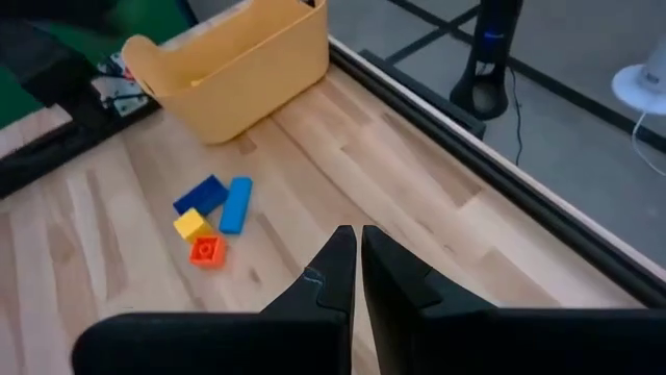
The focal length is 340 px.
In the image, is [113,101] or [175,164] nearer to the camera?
[175,164]

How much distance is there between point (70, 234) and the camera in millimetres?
462

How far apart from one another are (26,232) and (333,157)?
0.45 m

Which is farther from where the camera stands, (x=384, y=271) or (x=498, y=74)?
(x=498, y=74)

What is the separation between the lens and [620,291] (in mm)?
310

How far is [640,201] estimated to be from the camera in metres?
1.18

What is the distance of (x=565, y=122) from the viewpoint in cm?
141.7

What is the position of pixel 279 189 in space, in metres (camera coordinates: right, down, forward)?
(-0.068, 0.005, 0.441)

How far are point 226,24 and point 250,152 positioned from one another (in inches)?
9.22

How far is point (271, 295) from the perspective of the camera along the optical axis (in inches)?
14.43

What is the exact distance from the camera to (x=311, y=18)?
43.7 cm

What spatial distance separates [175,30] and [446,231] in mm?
1540

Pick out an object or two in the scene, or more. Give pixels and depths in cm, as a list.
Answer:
- yellow bin [234, 77]: 42.3 cm

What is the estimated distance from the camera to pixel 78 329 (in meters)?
0.38

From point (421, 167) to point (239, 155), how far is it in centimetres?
25.3

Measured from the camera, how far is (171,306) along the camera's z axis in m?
0.38

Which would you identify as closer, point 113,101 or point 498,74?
point 113,101

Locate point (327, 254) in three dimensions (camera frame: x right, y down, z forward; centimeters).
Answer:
(-0.1, 1.7, 8.3)
